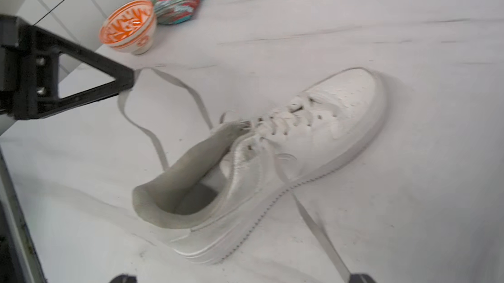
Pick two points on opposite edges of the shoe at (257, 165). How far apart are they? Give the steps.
Actual size ≈ 26.0 cm
Opposite edges: (161, 236), (377, 77)
Size in pixels = √((377 - 161)² + (236 - 77)²) = 268 px
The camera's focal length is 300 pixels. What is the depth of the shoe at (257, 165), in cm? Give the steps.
Distance from the camera = focal length · actual size / size in pixels = 300 · 26.0 / 268 = 29.1 cm
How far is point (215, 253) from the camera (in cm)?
30.4
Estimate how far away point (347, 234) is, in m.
0.296
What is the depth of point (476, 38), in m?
0.364
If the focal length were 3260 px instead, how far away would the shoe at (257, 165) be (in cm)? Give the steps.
Distance from the camera = focal length · actual size / size in pixels = 3260 · 26.0 / 268 = 316.3 cm
